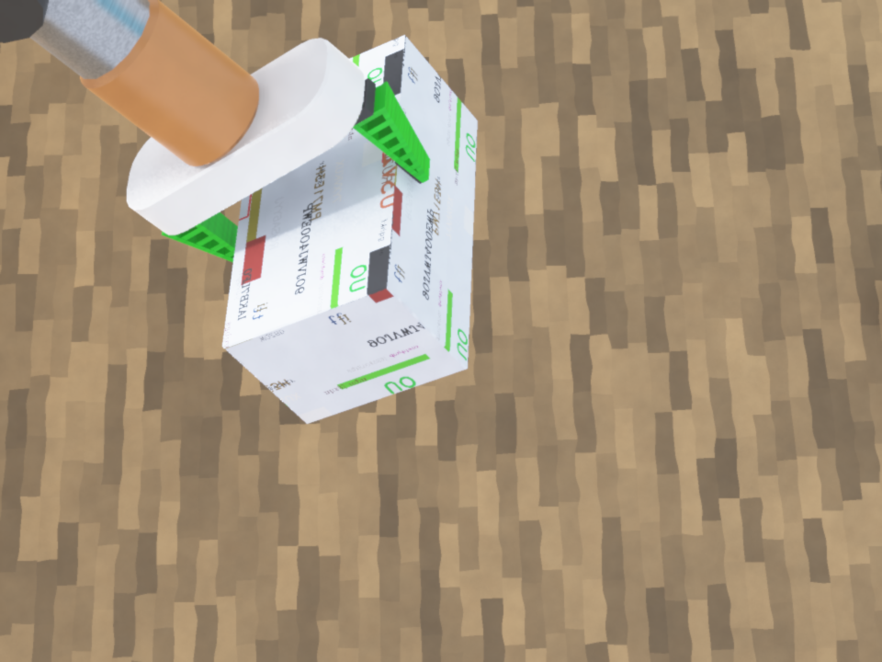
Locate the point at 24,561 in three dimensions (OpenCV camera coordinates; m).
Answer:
(-0.424, 0.234, 2.197)

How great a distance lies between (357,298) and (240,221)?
10.5 cm

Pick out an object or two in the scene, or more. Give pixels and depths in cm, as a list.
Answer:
- box (361, 257): 96.2 cm

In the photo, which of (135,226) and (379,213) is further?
(135,226)

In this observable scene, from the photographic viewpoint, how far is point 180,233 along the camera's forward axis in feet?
3.30

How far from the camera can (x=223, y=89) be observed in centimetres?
94.9

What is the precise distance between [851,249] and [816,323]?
0.322 ft

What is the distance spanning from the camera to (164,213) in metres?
0.99

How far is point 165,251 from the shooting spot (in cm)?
235.1

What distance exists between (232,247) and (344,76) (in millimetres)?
125

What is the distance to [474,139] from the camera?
107.4cm

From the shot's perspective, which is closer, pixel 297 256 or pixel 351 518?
pixel 297 256

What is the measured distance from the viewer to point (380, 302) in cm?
95.0

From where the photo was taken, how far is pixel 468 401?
2.26 m

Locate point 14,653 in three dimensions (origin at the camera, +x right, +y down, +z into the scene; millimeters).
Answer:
(-426, 321, 2154)

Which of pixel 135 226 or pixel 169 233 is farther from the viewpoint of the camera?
pixel 135 226

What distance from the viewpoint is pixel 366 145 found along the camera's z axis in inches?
39.64

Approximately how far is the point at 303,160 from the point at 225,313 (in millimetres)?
1365
